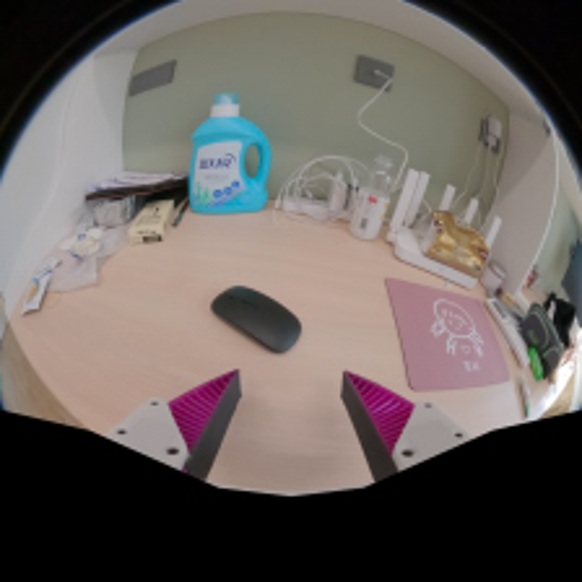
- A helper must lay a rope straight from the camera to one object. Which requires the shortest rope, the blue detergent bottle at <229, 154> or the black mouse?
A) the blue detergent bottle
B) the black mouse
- B
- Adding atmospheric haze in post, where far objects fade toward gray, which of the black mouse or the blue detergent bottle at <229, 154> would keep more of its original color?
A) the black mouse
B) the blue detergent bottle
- A
